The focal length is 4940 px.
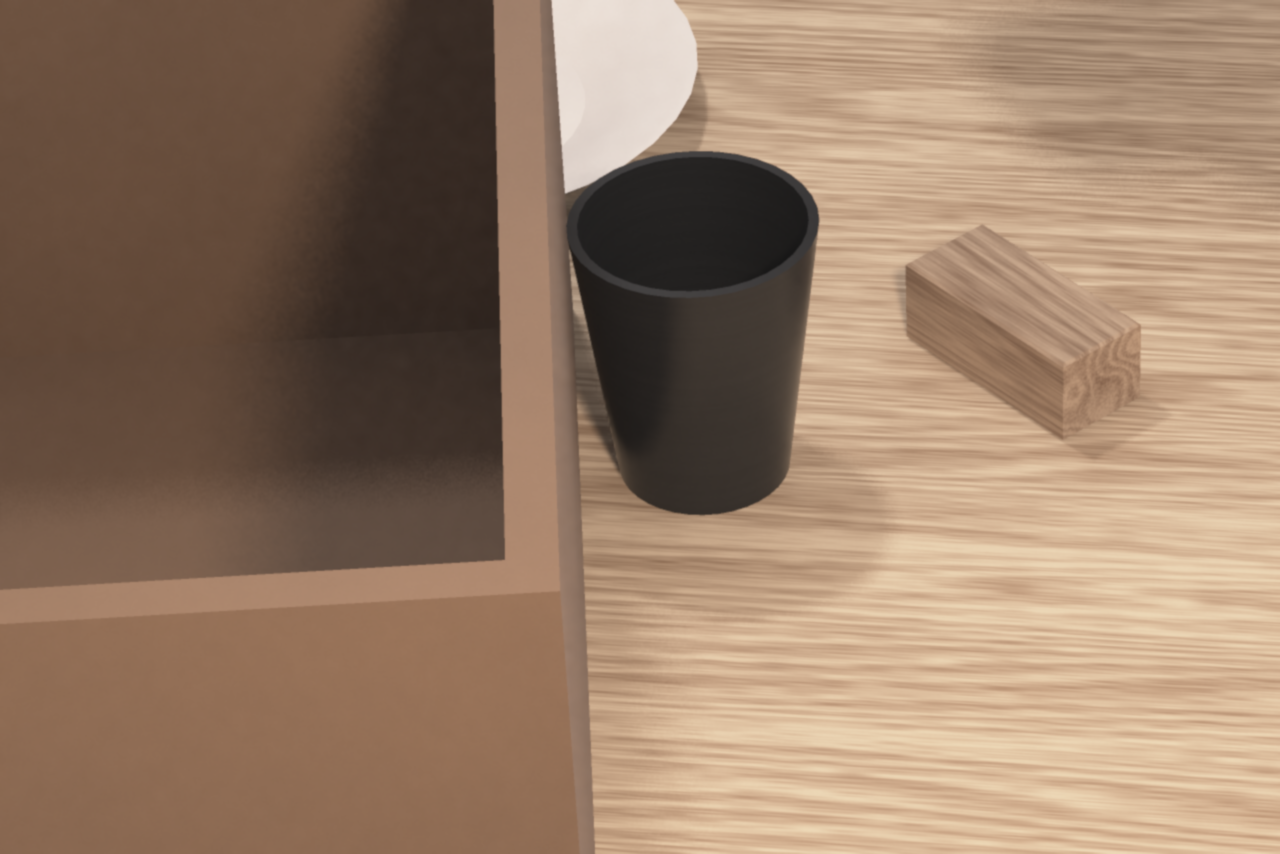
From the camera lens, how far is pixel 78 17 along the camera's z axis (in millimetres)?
1405

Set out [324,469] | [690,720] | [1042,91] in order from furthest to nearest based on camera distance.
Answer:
[1042,91]
[324,469]
[690,720]

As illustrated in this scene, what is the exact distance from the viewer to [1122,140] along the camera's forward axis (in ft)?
5.067

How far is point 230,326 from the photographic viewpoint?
4.833 ft

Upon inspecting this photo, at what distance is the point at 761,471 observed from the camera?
140.2 cm

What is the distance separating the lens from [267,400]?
145.4 centimetres

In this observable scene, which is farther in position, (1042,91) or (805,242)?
(1042,91)

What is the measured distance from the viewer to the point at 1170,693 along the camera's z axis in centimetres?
133.6

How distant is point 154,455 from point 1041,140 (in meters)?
0.305

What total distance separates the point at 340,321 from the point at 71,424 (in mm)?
87

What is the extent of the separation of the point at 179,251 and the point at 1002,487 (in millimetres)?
253

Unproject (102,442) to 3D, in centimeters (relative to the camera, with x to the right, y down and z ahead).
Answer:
(-15.7, 0.5, 144.2)

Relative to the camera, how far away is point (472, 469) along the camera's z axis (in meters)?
1.423

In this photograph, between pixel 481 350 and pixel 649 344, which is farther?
pixel 481 350

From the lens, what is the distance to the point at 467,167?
1.441 meters

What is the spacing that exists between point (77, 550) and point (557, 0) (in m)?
0.297

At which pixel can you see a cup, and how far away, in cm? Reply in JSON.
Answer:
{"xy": [703, 350], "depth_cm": 136.0}

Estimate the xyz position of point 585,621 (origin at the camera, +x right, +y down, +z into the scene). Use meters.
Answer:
(-0.015, 0.054, 1.365)
